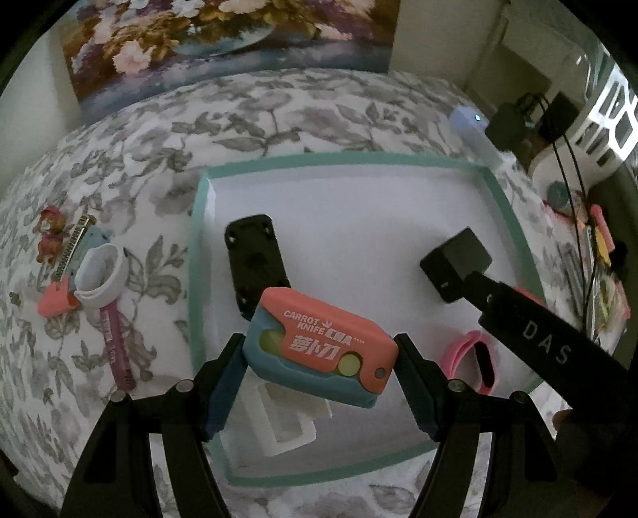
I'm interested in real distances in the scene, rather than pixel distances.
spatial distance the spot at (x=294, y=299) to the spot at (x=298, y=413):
7.1cm
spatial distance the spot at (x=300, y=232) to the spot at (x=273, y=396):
12.1cm
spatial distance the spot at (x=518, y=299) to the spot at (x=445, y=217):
16.2cm
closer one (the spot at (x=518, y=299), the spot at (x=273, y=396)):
The spot at (x=518, y=299)
